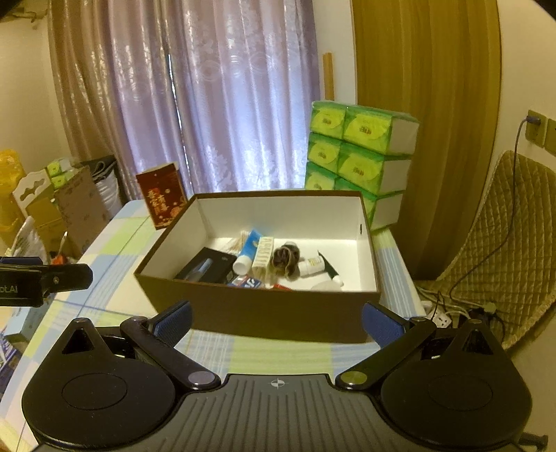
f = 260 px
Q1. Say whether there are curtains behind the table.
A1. Yes, curtains hang behind the table.

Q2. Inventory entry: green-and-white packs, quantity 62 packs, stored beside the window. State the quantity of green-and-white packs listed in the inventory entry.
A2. 62 packs

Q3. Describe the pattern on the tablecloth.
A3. The tablecloth has a pattern of small dots or specks on a pale background.

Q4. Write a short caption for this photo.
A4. Open box of assorted items on a table

Q5. Where along the depth axis is the dark red gift box seen at (x=162, y=195), counting from the camera?
A5. about 58.8 centimeters

Q6. Give me the depth of the brown cardboard box seen at (x=264, y=313).
A6. about 33.5 centimeters

